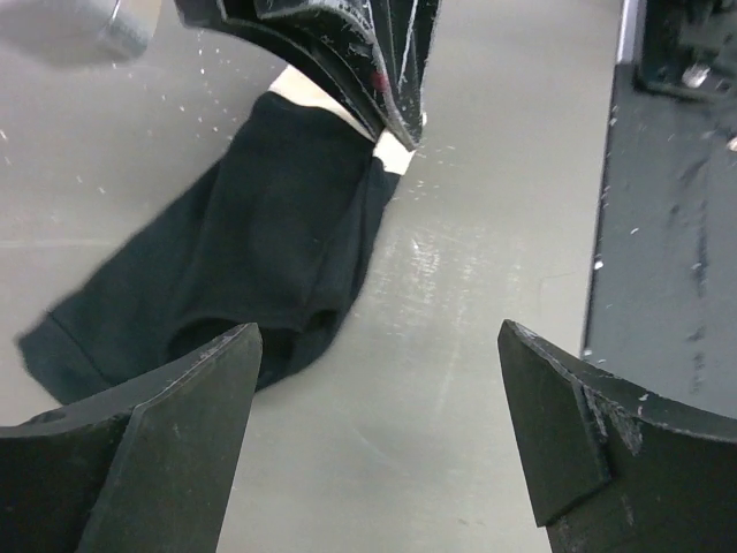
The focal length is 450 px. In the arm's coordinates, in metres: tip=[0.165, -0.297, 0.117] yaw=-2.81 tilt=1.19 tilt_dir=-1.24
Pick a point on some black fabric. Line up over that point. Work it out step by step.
Black fabric: pixel (265, 244)
Spot straight below the gripper: (381, 371)
Offset right in the picture ≈ -0.064 m
Offset up in the picture ≈ 0.065 m
Picture right, in the arm's axes = (cos(yaw), sin(yaw)) = (cos(-2.81), sin(-2.81)) = (-0.946, -0.326)
Picture up, in the arm's axes = (-sin(yaw), cos(yaw)) = (0.326, -0.946)
Move = offset right · picture right + offset up · picture up = -0.064 · (-0.946, -0.326) + 0.065 · (0.326, -0.946) = (0.082, -0.041) m
Goal = tip + move = (0.165, -0.297) + (0.082, -0.041) = (0.247, -0.338) m
Length of the move = √(0.082² + (-0.041)²) = 0.092 m
Lined up before moving (within 0.02 m)? 0.092 ≥ 0.02, so no
